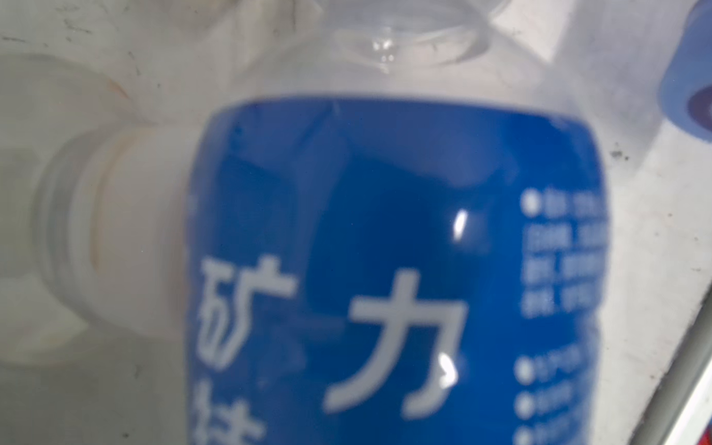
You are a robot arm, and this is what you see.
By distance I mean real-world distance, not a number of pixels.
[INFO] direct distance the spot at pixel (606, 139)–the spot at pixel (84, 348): 0.165 metres
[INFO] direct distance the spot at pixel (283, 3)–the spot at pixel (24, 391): 0.137 metres
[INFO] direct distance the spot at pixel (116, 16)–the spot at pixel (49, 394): 0.109 metres
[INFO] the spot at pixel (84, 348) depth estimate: 0.114 metres
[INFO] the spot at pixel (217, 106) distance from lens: 0.106 metres
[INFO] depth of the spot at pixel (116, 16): 0.109 metres
